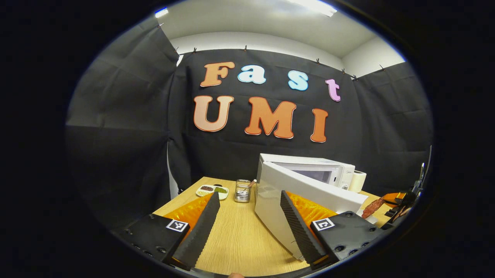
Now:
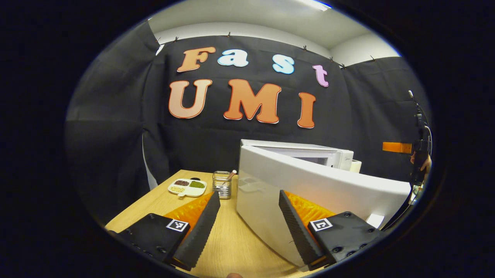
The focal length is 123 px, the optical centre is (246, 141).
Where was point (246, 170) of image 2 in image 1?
[266, 180]
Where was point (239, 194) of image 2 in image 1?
[258, 199]
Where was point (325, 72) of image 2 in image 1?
[337, 86]
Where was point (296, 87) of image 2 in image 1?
[310, 104]
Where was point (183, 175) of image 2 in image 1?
[207, 182]
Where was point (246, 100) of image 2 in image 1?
[265, 117]
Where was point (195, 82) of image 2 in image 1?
[218, 98]
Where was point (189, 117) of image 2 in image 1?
[213, 131]
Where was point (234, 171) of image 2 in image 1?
[255, 180]
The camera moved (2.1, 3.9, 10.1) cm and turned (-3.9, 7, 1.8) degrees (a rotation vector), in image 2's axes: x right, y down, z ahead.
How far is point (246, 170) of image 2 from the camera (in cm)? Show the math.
In image 1: (266, 180)
Lens distortion: too large to triangulate
Estimated depth: about 27.4 cm
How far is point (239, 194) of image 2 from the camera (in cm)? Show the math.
In image 1: (258, 199)
Lens distortion: too large to triangulate
Estimated depth: about 30.4 cm
